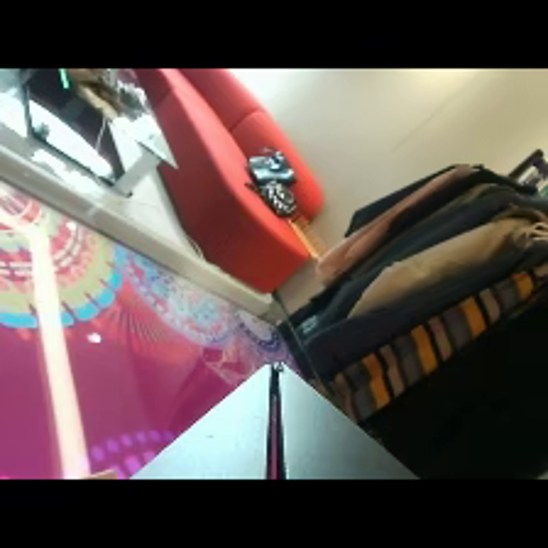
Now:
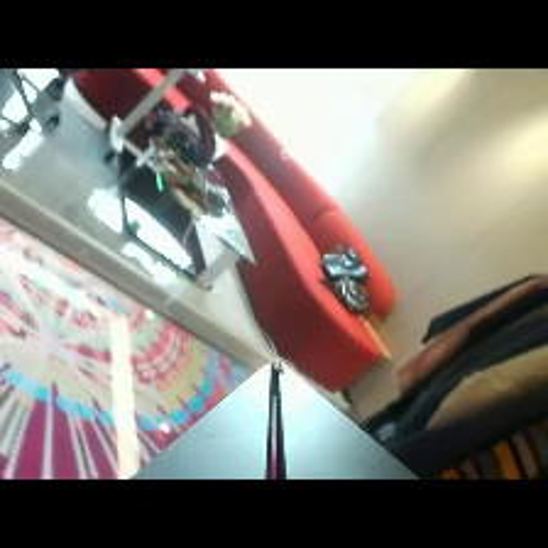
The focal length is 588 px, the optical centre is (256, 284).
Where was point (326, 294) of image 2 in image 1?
[253, 198]
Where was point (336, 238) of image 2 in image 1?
[262, 141]
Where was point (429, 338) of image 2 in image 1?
[351, 232]
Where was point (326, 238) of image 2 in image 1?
[252, 141]
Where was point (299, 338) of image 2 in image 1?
[227, 244]
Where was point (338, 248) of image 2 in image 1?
[265, 151]
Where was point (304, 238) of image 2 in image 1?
[229, 141]
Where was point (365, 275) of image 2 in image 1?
[292, 178]
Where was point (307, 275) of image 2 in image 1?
[232, 179]
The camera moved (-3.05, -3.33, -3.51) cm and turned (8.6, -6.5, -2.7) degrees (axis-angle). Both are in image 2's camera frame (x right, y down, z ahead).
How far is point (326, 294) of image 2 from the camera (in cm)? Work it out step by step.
Match in image 1: (253, 198)
Lens distortion: small
Without the rotation = (253, 198) rotated by (-8.6, 6.5, 2.7) degrees = (322, 288)
Disparity in y = 288 − 294 = -6 px, too small to triangulate
Depth by eye ≈ 324.1 cm
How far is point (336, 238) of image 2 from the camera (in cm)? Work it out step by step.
Match in image 1: (262, 141)
Lens distortion: small
Without the rotation = (262, 141) rotated by (-8.6, 6.5, 2.7) degrees = (333, 233)
Disparity in y = 233 − 238 = -5 px, too small to triangulate
Depth by eye ≈ 385.4 cm
